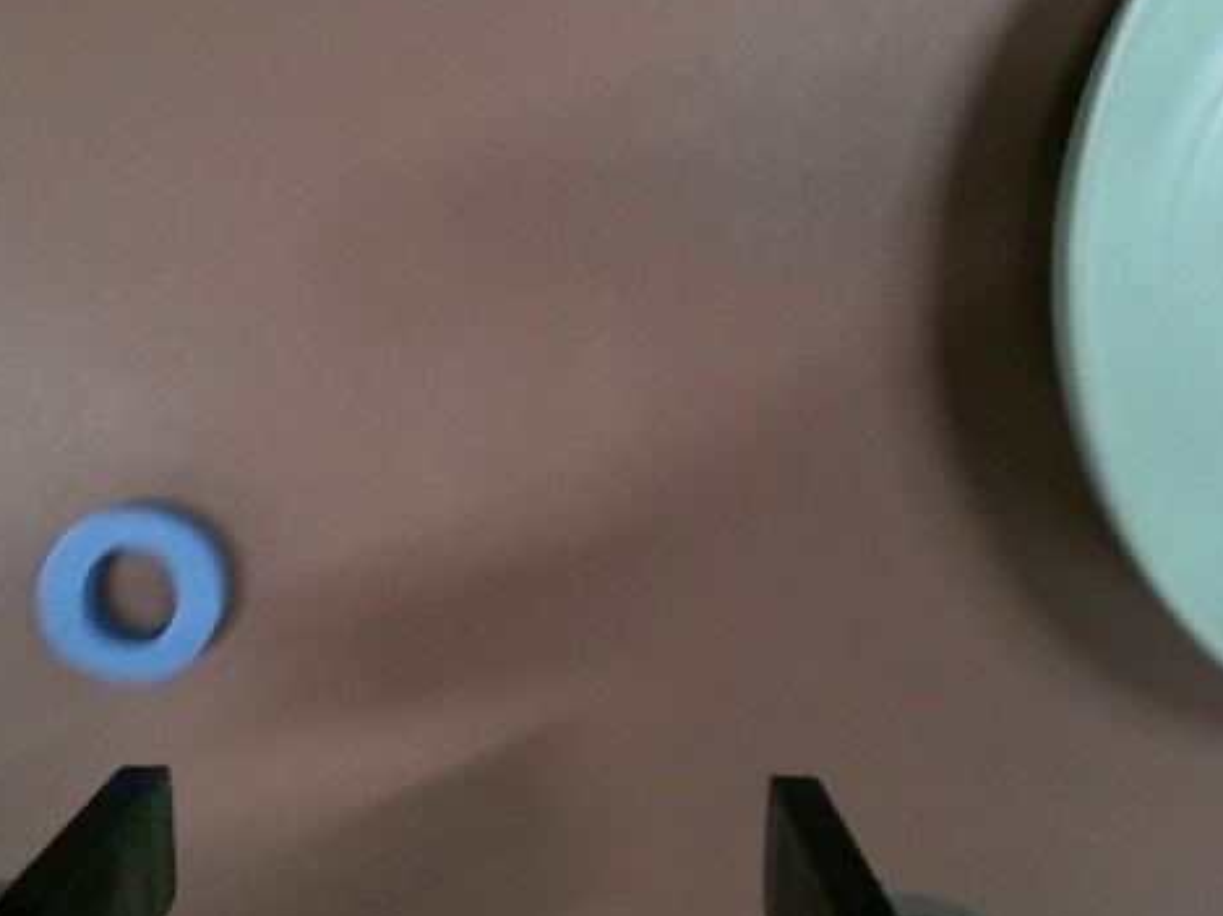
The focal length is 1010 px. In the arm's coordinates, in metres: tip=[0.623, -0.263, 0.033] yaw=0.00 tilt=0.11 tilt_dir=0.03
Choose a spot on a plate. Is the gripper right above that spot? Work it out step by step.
Plate: pixel (1208, 246)
Going straight down, the gripper lands at: (463, 741)
Gap right in the image ≈ 0.151 m
Gap up in the image ≈ 0.095 m
Image right, in the arm's axes = (cos(yaw), sin(yaw)) = (cos(0.00), sin(0.00)) = (1.000, 0.000)
Image up, in the arm's axes = (-sin(yaw), cos(yaw)) = (0.000, 1.000)
Move = gap right * image right + gap up * image up = 0.151 * (1.000, 0.000) + 0.095 * (0.000, 1.000) = (0.151, 0.095) m
New position = tip + move = (0.623, -0.263) + (0.151, 0.095) = (0.774, -0.168) m
Length of the move = sqrt(0.151^2 + 0.095^2) = 0.178 m
Lined up (within 0.02 m)? 0.178 >= 0.02, so no
